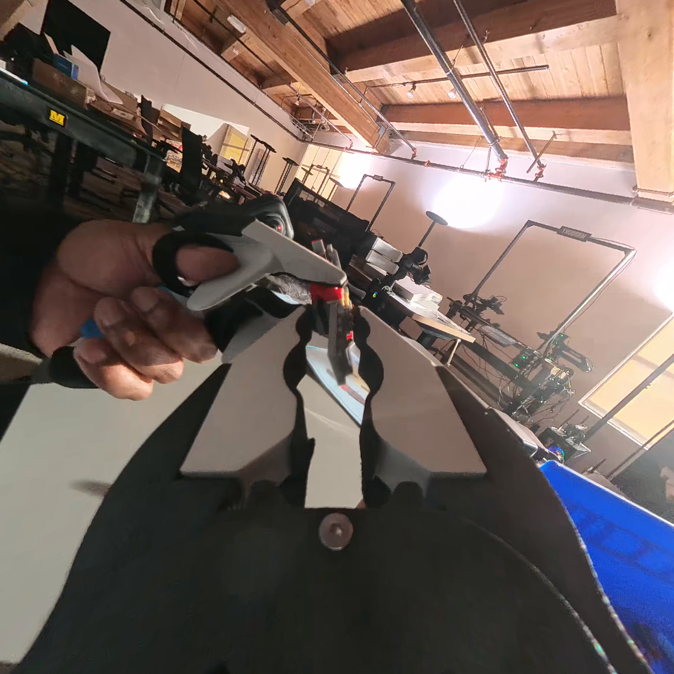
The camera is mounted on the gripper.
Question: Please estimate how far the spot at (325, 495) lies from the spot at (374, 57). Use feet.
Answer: 18.8 ft

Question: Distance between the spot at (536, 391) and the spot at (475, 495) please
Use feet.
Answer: 10.6 ft

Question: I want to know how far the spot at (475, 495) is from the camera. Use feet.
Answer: 0.2 ft

